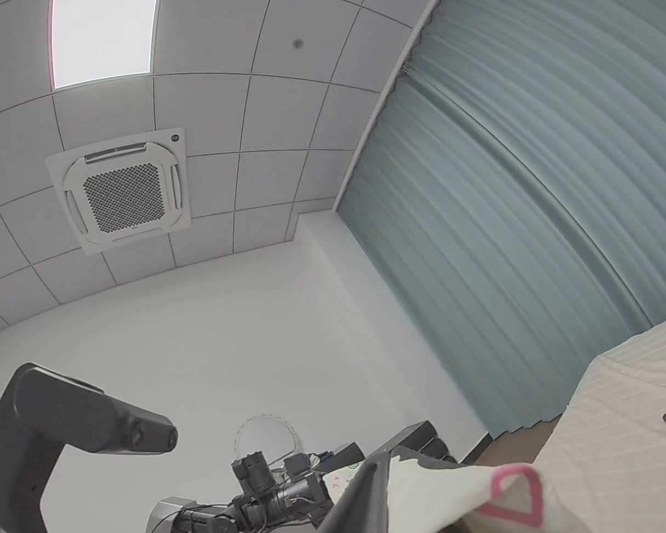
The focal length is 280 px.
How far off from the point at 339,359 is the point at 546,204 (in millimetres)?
2126

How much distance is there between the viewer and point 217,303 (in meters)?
2.67

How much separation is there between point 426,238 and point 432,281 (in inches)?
14.53

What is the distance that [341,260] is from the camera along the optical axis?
287.9 cm

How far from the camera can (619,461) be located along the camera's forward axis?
14.74 inches

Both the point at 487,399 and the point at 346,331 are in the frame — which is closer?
the point at 487,399

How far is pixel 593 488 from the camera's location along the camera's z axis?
369 mm

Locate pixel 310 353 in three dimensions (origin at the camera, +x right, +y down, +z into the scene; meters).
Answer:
(-0.224, 0.796, 2.569)

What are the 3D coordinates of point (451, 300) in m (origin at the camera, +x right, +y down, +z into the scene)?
(0.971, 0.269, 2.184)

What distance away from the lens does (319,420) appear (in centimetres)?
219.4

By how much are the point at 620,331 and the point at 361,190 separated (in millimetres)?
2518

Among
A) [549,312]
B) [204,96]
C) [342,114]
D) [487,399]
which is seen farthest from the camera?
[342,114]

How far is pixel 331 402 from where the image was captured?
7.589 ft

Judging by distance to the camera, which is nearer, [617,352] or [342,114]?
[617,352]

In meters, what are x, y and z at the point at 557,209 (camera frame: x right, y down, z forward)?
(1.299, -0.383, 1.351)

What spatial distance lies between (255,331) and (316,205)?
148.5 cm

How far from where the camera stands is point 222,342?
2.44 metres

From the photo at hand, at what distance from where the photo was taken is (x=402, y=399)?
7.455 feet

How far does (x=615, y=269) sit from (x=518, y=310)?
2.373 feet

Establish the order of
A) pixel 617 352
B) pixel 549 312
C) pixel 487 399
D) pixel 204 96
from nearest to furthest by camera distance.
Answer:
pixel 617 352 < pixel 549 312 < pixel 204 96 < pixel 487 399

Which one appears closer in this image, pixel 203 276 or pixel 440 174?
pixel 440 174

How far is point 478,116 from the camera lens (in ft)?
5.47

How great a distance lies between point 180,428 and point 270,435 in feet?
2.35
